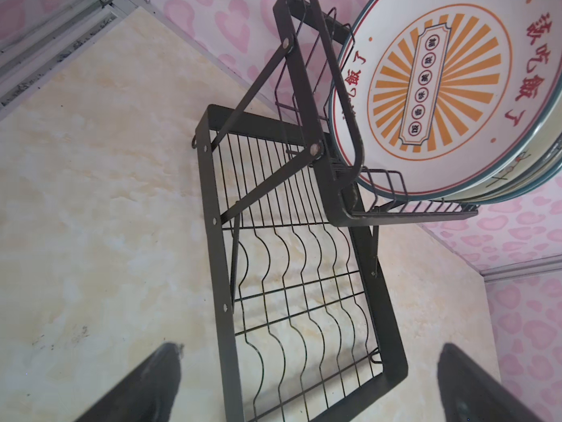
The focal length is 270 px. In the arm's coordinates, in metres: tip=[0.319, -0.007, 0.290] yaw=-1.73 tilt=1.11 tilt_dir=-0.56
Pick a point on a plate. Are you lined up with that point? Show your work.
Plate: pixel (457, 64)
Going straight down, the gripper lands at: (146, 360)
Offset right in the image ≈ 0.123 m
Offset up in the image ≈ 0.203 m
Image right, in the arm's axes = (cos(yaw), sin(yaw)) = (cos(-1.73), sin(-1.73)) = (-0.159, -0.987)
Image up, in the arm's axes = (-sin(yaw), cos(yaw)) = (0.987, -0.159)
Move = offset right × image right + offset up × image up = 0.123 × (-0.159, -0.987) + 0.203 × (0.987, -0.159) = (0.181, -0.154) m
Goal = tip + move = (0.319, -0.007) + (0.181, -0.154) = (0.500, -0.161) m
Length of the move = √(0.181² + (-0.154)²) = 0.238 m
Lined up (within 0.02 m)? 0.238 ≥ 0.02, so no
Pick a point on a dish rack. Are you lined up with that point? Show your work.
Dish rack: pixel (312, 351)
Going straight down, the gripper lands at: (146, 360)
Offset right in the image ≈ 0.221 m
Offset up in the image ≈ 0.011 m
Image right, in the arm's axes = (cos(yaw), sin(yaw)) = (cos(-1.73), sin(-1.73)) = (-0.159, -0.987)
Image up, in the arm's axes = (-sin(yaw), cos(yaw)) = (0.987, -0.159)
Move = offset right × image right + offset up × image up = 0.221 × (-0.159, -0.987) + 0.011 × (0.987, -0.159) = (-0.024, -0.220) m
Goal = tip + move = (0.319, -0.007) + (-0.024, -0.220) = (0.295, -0.227) m
Length of the move = √((-0.024)² + (-0.220)²) = 0.221 m
Lined up (within 0.02 m)? 0.221 ≥ 0.02, so no
